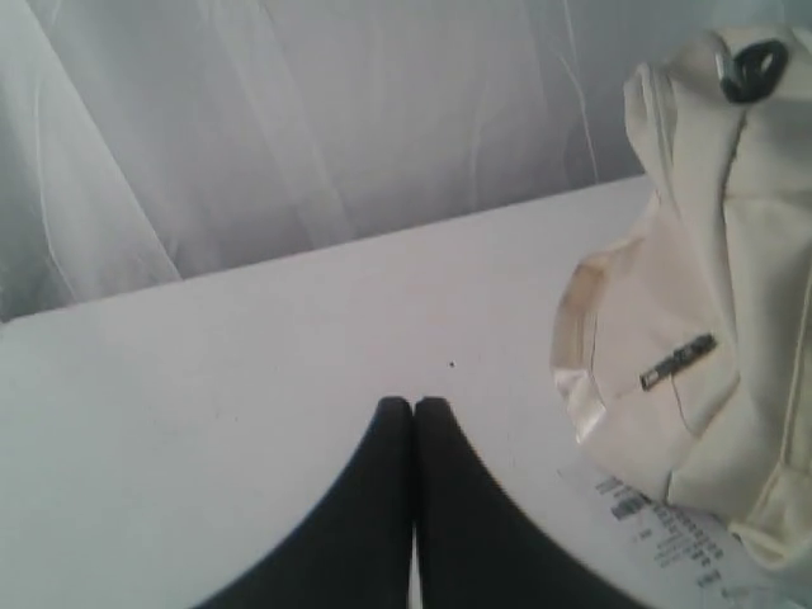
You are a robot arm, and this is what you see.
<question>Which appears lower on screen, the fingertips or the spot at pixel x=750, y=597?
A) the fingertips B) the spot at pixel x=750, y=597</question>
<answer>B</answer>
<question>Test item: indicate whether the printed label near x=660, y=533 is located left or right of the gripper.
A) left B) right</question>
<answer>B</answer>
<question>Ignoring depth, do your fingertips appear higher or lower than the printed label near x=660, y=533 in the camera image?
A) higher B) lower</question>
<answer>A</answer>
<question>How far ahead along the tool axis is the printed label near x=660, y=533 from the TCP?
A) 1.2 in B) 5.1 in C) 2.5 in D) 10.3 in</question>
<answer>B</answer>
